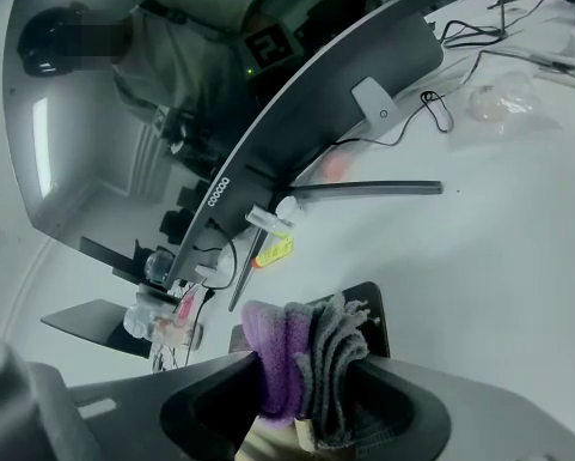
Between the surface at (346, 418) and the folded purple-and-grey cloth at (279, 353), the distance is 0.056 m.
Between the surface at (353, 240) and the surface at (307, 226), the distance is 0.081 m.
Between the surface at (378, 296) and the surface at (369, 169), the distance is 0.137 m.
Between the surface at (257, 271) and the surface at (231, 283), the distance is 0.100 m.
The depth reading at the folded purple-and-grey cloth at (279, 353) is 0.080 m.
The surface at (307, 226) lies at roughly 0.225 m from the camera.
